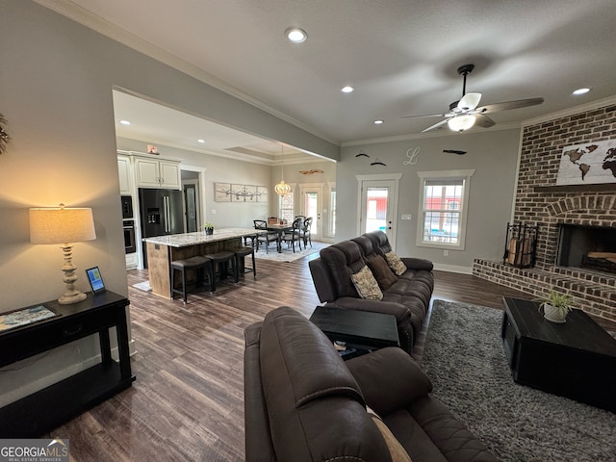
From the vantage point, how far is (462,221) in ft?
17.5

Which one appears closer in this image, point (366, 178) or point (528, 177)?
point (528, 177)

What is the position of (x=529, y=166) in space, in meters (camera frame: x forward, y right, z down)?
(4.58, 3.96, -1.14)

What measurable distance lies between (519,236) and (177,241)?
5.83 m

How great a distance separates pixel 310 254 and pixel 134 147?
472cm

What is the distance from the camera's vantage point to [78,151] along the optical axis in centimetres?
206

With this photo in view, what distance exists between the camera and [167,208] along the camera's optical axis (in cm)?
569

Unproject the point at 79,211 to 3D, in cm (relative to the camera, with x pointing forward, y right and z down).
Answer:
(190, -169, -15)

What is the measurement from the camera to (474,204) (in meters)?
5.20

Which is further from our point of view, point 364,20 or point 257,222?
point 257,222

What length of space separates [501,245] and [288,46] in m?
5.16

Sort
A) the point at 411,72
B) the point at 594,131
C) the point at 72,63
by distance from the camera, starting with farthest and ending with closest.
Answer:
1. the point at 594,131
2. the point at 411,72
3. the point at 72,63

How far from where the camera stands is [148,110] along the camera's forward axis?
12.4 ft

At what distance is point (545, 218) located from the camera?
442 centimetres

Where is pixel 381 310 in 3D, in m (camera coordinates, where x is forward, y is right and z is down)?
(2.23, 0.64, 0.69)

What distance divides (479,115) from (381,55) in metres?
1.26

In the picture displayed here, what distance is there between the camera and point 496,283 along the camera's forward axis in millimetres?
4750

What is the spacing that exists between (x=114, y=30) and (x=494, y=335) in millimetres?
4751

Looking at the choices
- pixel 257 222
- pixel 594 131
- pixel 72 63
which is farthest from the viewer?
pixel 257 222

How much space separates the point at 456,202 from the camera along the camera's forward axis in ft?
17.7

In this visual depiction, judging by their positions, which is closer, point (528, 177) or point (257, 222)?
point (528, 177)

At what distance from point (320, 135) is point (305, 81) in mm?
2427

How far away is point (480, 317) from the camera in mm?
3322
